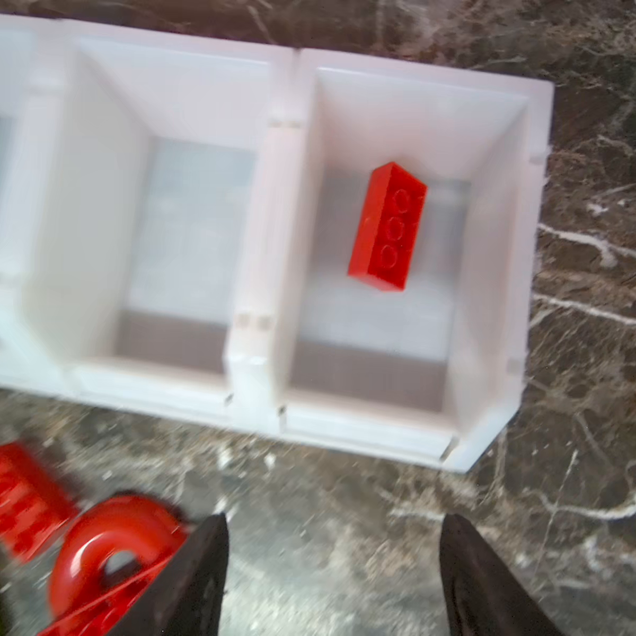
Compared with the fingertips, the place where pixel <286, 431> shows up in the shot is higher.
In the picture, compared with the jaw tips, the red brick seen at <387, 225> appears higher.
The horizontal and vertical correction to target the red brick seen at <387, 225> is 3 cm right and 4 cm up.
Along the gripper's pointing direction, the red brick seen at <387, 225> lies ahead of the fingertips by 15 cm.
